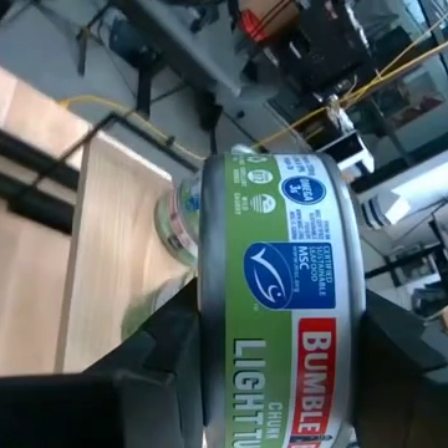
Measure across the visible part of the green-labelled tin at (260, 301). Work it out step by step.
Physical size ≈ 3.4 cm
Endpoints: (199, 301), (362, 301)
Size in the image = 362 − 199 = 163 px
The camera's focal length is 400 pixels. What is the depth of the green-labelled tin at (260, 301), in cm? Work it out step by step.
Depth = focal length × physical size ÷ size in the image = 400 × 3.4 ÷ 163 = 8.3 cm
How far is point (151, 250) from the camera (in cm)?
35.7
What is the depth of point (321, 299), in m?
0.083
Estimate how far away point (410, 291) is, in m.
4.297
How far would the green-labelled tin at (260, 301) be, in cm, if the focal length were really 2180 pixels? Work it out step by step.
Depth = focal length × physical size ÷ size in the image = 2180 × 3.4 ÷ 163 = 45.5 cm
